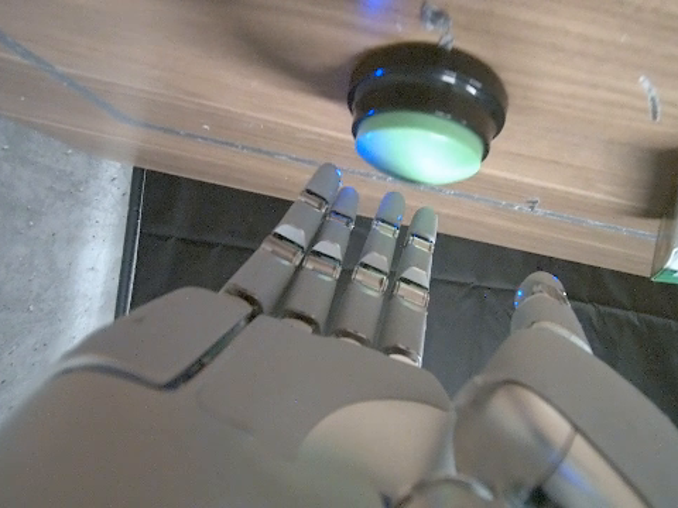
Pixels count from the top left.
Operator: what is distance of the button @ column 424, row 120 to the camera
Use centimetres.
Robot: It's 14.1 centimeters away.
Operator: what is distance of the surface at column 161, row 54 to the camera
Use centimetres.
Robot: It's 19.9 centimeters away.
Operator: what is distance of the surface at column 656, row 388 to the camera
Use centimetres.
Robot: It's 55.2 centimeters away.
Operator: what is distance of the surface at column 19, row 177 to the camera
Use centimetres.
Robot: It's 48.6 centimeters away.
Operator: what is distance of the surface at column 198, row 100 to the camera
Use centimetres.
Robot: It's 25.4 centimeters away.
Operator: what is distance of the surface at column 626, row 167 to the camera
Use centimetres.
Robot: It's 19.0 centimeters away.
Operator: Say whether the surface at column 195, row 179 is located less than 30 centimeters from the camera that shot this. (Y/N)
Robot: N.
Operator: depth from camera for the surface at column 105, row 194
Use centimetres.
Robot: Roughly 61.9 centimeters from the viewpoint.
